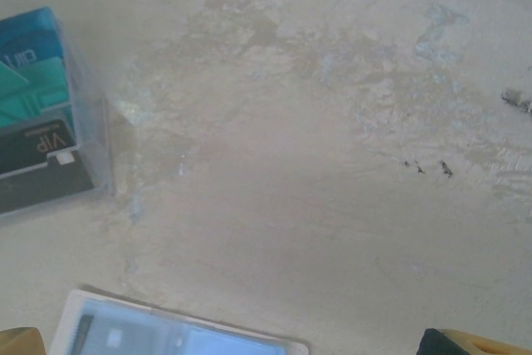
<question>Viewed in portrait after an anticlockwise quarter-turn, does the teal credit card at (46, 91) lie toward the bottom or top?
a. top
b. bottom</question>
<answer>b.</answer>
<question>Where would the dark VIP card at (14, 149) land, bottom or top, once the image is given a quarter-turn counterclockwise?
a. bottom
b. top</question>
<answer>a.</answer>
